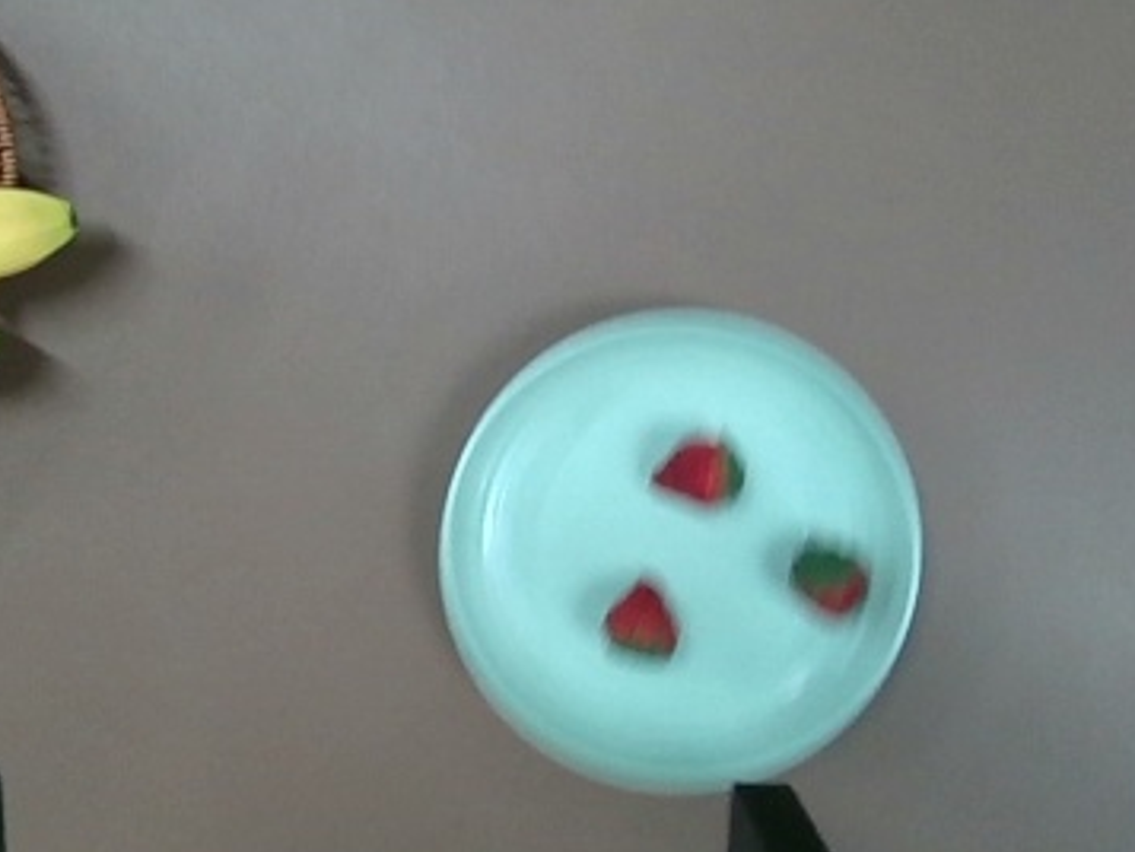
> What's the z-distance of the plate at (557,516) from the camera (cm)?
approximately 53.8 cm
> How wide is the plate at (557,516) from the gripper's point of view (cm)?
approximately 19.9 cm
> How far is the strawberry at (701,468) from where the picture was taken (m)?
approximately 0.518 m
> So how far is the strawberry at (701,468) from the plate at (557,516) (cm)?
approximately 6.5 cm
